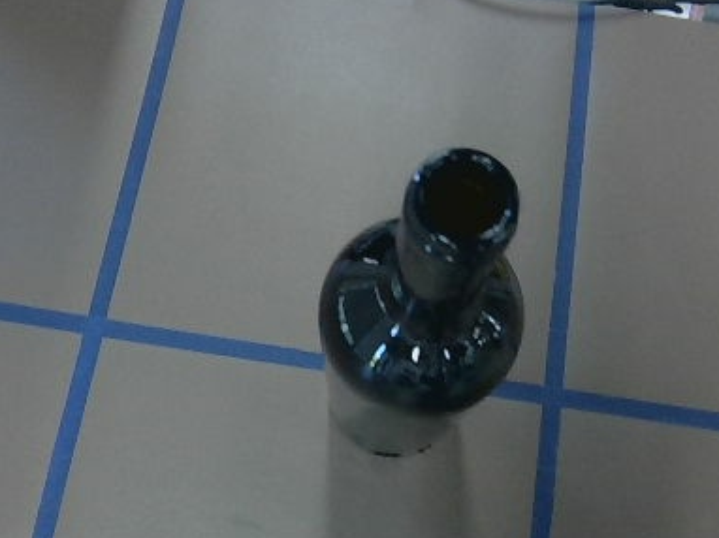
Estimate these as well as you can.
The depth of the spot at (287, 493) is 427 millimeters.
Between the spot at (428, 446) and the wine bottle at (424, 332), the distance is 178 millimeters.
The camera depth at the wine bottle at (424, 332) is 268 millimeters.
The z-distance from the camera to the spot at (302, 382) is 446 millimeters.
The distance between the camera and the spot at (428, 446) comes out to 431 millimeters.
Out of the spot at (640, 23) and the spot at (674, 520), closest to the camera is the spot at (674, 520).
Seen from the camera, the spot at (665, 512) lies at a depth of 430 millimeters.
